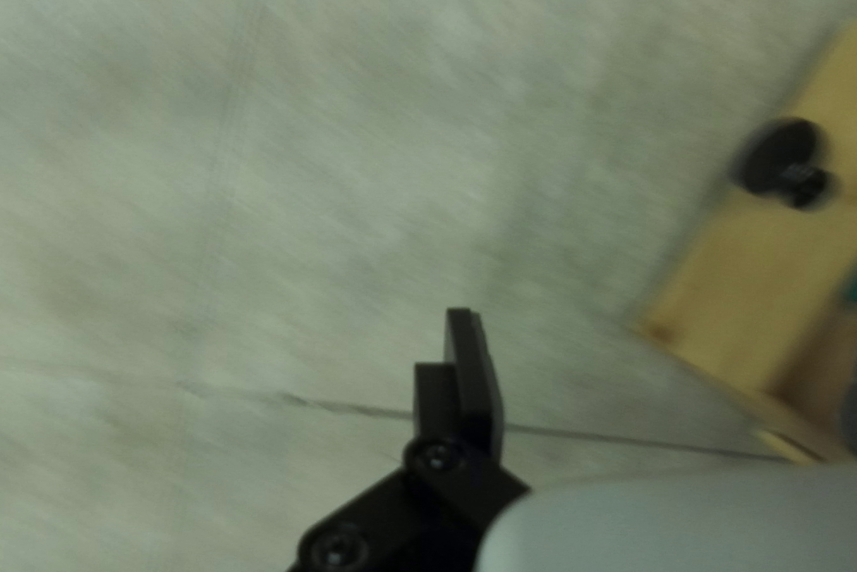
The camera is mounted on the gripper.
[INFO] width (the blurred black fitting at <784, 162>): 0.031m
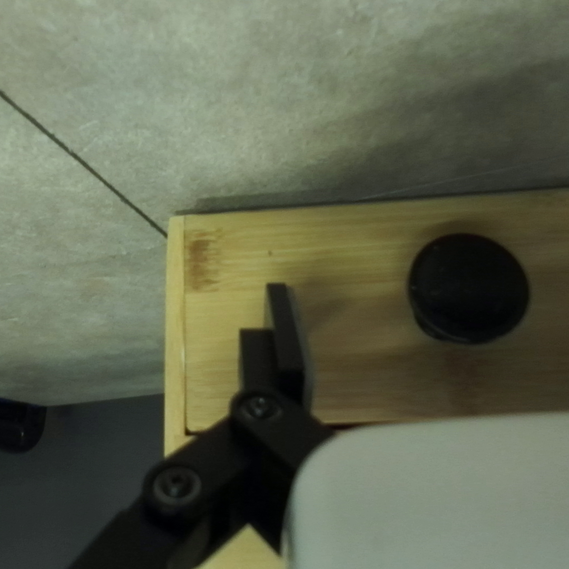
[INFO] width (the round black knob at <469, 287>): 0.033m
